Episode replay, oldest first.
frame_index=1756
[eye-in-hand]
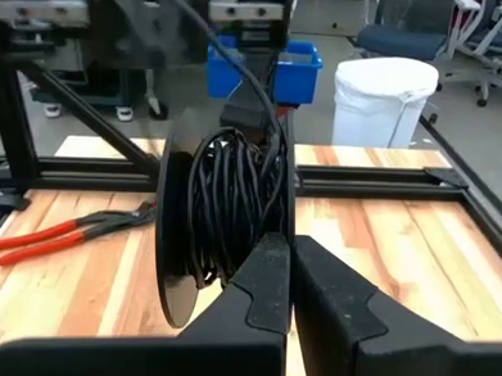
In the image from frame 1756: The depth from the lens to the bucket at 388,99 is 169.4 cm.
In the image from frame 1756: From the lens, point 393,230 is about 63.7 cm away.
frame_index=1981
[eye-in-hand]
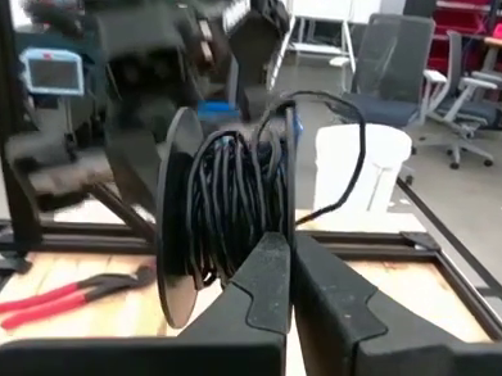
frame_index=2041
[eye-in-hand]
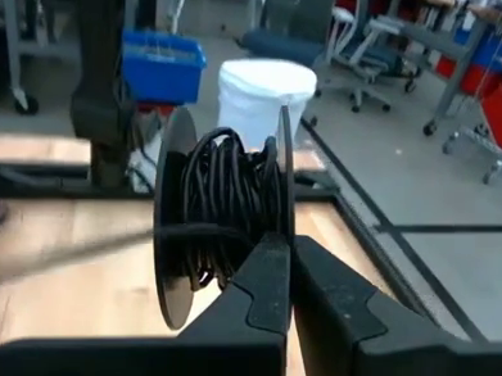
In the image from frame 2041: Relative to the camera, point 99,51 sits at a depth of 49.9 cm.
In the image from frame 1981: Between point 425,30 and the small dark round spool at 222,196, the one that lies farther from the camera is point 425,30.
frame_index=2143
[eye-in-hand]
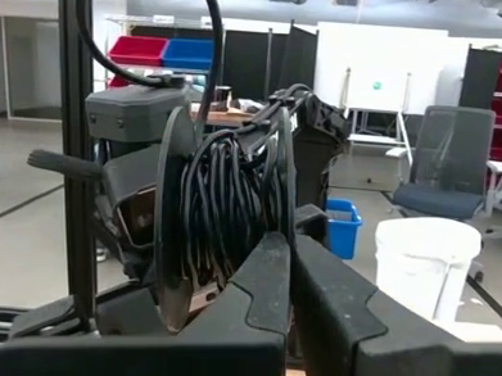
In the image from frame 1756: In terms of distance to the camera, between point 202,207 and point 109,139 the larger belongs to point 109,139.
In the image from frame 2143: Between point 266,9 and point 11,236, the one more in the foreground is point 11,236.
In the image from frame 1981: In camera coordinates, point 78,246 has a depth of 70.9 cm.
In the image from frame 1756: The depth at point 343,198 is 70.0 cm.
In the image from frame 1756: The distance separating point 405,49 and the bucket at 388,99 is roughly 101.6 cm.
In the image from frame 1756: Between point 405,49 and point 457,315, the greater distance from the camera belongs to point 405,49.
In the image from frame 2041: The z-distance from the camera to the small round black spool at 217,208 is 11.8 cm.
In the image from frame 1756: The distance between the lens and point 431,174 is 74.1 cm.
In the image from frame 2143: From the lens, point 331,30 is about 473.3 cm away.
